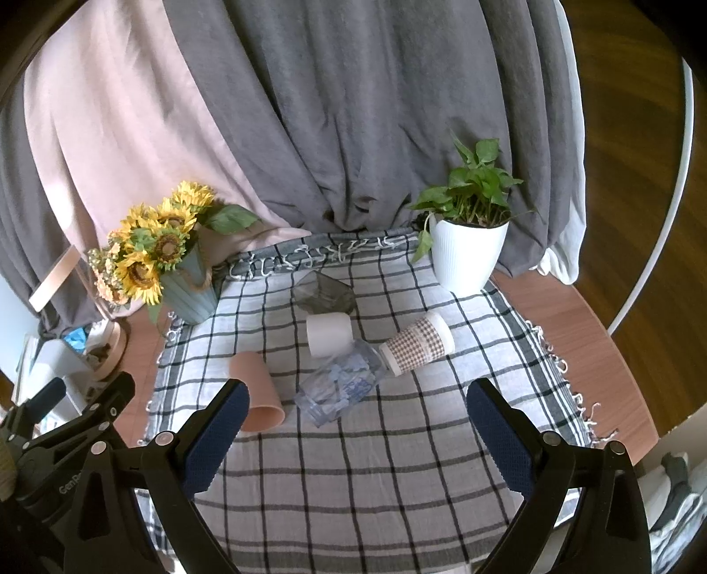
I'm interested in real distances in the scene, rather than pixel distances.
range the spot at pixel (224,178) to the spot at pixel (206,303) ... 0.272 m
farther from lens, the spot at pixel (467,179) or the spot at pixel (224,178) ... The spot at pixel (224,178)
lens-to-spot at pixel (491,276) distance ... 0.533 m
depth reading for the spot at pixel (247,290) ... 0.588 m
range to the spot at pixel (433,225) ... 0.434 m
